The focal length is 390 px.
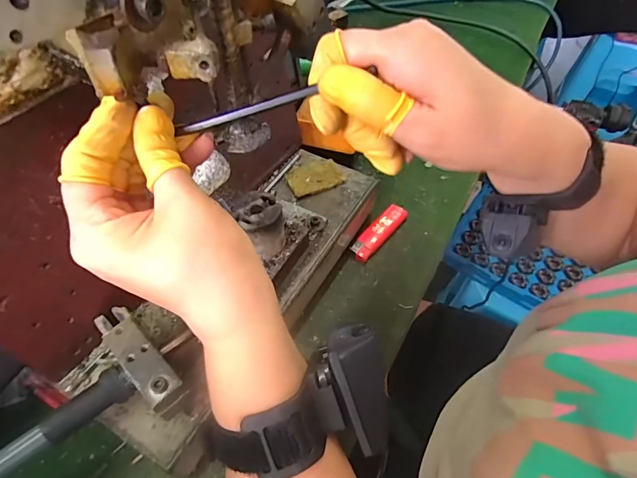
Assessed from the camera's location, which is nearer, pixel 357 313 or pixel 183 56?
pixel 183 56

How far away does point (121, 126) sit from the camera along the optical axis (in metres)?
0.187

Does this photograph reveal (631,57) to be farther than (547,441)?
Yes

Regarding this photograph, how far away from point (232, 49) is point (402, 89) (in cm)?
8.3

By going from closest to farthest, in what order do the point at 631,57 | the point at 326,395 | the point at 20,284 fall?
1. the point at 326,395
2. the point at 20,284
3. the point at 631,57

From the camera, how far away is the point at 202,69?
0.179 metres

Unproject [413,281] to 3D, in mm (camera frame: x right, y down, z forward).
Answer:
(93, 41, 381)

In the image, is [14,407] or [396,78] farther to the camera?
[14,407]

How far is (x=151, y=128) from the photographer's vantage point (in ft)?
0.635

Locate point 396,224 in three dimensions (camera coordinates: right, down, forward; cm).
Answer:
(8.1, -1.5, 40.7)

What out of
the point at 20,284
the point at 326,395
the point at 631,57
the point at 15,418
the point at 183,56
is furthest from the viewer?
the point at 631,57

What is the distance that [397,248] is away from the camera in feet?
1.313

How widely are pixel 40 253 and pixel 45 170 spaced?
51 mm

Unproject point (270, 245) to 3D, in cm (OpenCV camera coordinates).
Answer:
(-3.5, 0.4, 28.4)

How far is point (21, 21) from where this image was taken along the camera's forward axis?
12.8 centimetres

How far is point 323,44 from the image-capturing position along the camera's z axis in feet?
0.627

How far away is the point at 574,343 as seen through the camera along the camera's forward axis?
24.9cm

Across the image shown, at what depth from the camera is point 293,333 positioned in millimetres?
346

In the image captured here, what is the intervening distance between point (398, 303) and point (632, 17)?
1.507 m

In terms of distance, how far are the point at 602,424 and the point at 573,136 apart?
16.0 centimetres

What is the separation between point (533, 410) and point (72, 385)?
305mm

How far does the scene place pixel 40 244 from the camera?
0.775 feet

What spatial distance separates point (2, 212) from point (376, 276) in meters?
0.285
